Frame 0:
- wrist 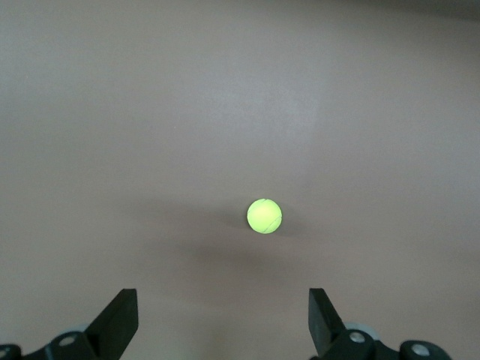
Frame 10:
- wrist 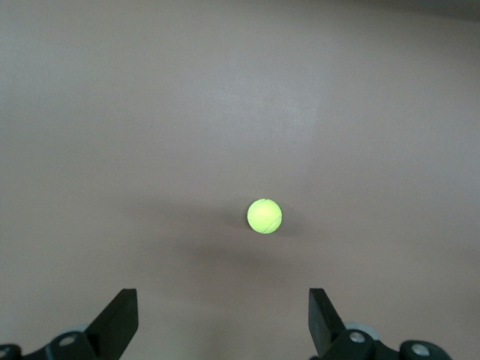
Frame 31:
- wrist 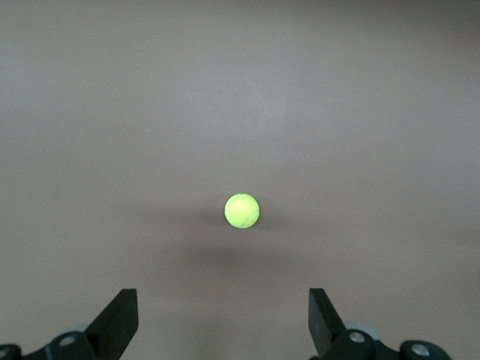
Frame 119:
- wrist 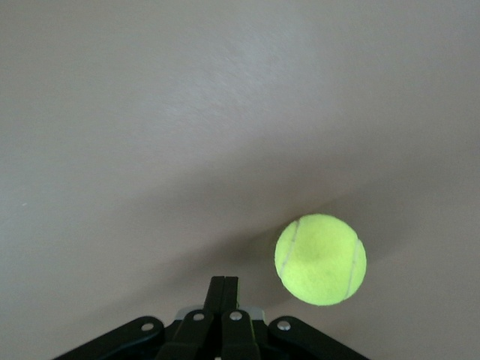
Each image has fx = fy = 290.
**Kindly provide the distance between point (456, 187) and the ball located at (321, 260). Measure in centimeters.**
Roughly 13.4cm.

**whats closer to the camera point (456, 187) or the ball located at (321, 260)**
The ball located at (321, 260).

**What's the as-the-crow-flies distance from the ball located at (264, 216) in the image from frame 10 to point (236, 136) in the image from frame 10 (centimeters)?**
Roughly 16.3cm.

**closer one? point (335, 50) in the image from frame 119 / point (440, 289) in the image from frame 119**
Point (335, 50) in the image from frame 119.

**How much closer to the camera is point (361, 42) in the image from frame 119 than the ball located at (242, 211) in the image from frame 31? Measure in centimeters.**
32.4cm.

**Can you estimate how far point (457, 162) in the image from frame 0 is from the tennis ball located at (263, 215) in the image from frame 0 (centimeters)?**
Roughly 39.8cm.

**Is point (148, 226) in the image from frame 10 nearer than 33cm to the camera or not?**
No.

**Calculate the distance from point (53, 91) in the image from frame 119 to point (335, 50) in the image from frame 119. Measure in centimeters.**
Roughly 21.3cm.

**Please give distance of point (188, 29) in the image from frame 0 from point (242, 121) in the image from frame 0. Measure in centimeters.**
Roughly 19.6cm.

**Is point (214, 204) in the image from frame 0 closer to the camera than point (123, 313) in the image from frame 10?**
No.

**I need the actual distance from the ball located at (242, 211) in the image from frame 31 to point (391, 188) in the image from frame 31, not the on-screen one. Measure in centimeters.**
Roughly 30.2cm.

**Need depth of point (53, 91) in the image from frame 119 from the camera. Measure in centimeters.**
Roughly 21.8cm.

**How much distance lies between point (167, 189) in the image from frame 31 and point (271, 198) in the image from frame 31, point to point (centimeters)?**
Roughly 20.7cm.

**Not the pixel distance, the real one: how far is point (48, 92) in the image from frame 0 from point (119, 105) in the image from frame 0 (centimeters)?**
Roughly 13.9cm.

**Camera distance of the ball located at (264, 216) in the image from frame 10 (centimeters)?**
Roughly 53.6cm.

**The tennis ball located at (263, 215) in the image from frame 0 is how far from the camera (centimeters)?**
Roughly 53.6cm.

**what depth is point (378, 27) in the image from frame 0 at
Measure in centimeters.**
Roughly 53.5cm.

